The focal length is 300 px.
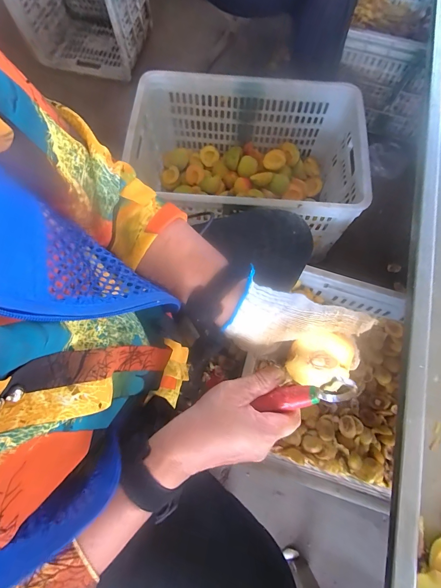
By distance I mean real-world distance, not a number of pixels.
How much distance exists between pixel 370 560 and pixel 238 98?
1099 millimetres

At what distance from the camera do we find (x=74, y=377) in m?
0.21

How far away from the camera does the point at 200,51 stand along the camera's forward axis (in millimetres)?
1183

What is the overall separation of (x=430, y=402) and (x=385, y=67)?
2.978ft

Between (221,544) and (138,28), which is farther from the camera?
(138,28)

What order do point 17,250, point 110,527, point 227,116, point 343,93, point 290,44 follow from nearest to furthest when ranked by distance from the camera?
1. point 17,250
2. point 110,527
3. point 343,93
4. point 227,116
5. point 290,44

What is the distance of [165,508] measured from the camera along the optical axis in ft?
0.77

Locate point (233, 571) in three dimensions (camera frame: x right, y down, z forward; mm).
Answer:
(13, 299, 326)

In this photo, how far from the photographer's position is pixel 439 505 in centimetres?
33.6

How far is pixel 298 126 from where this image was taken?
0.82 metres

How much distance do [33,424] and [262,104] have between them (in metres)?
0.84

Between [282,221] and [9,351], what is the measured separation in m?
0.38

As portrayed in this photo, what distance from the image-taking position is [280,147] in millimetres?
853

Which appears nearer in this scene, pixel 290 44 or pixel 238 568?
pixel 238 568

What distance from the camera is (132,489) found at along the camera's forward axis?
0.23 m

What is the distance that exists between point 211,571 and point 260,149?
0.94m

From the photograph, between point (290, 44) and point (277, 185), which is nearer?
point (277, 185)

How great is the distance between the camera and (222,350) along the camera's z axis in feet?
1.13

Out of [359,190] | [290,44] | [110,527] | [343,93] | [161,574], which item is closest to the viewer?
[110,527]

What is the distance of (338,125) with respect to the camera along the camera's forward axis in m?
0.79

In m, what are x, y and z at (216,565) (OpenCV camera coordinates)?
(-0.004, 0.291, 0.325)

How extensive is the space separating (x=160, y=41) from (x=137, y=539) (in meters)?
1.62

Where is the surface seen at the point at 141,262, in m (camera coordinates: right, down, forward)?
(-0.077, -0.031, 0.298)
